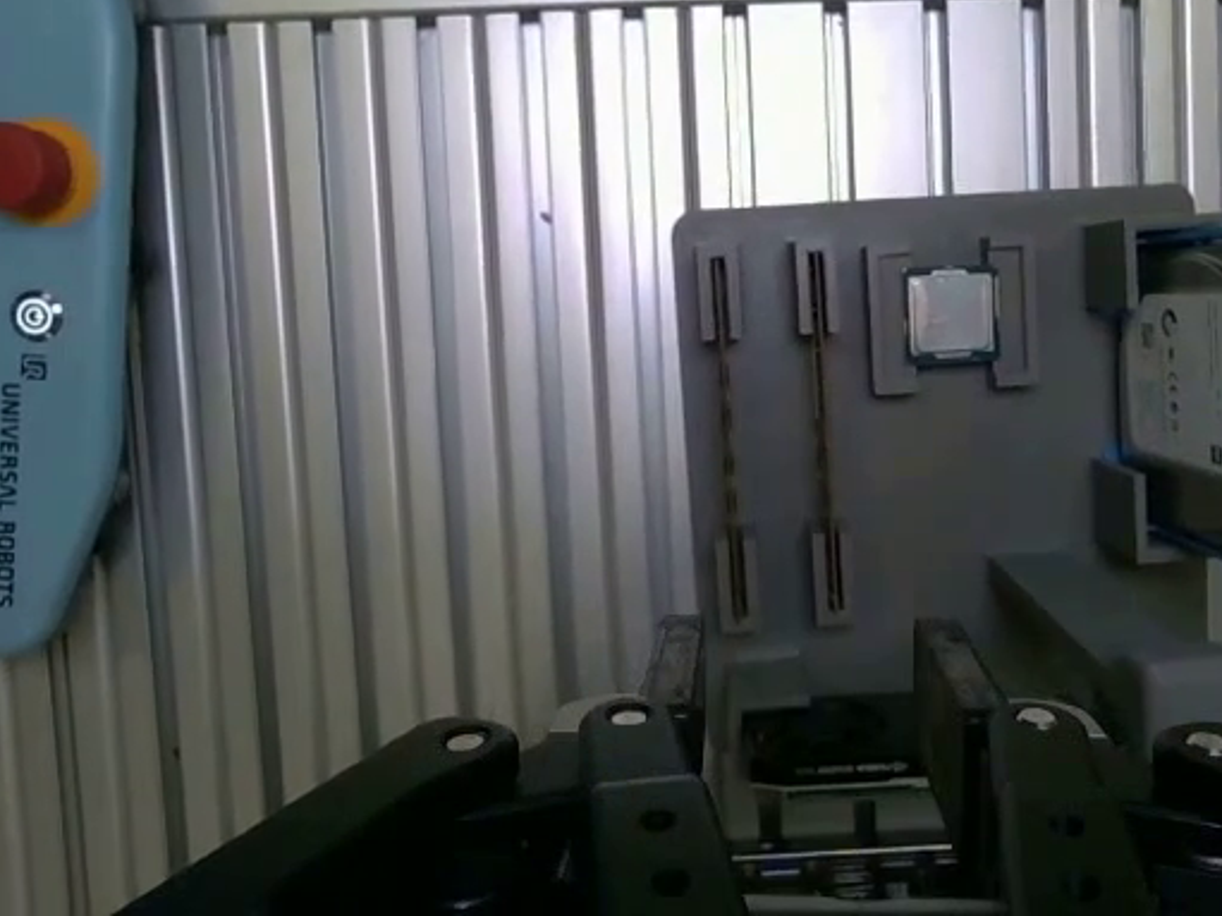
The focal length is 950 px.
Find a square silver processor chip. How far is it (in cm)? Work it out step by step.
Position in the image: (950, 300)
Endpoints: (951, 269), (951, 362)
Apparent size = 362 - 269 = 93 px
Physical size ~ 3.5 cm
Depth = focal length * physical size / apparent size = 950 * 3.5 / 93 = 35.8 cm
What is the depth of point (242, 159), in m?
0.363
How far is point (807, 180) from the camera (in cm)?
37.2
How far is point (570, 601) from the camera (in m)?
0.377
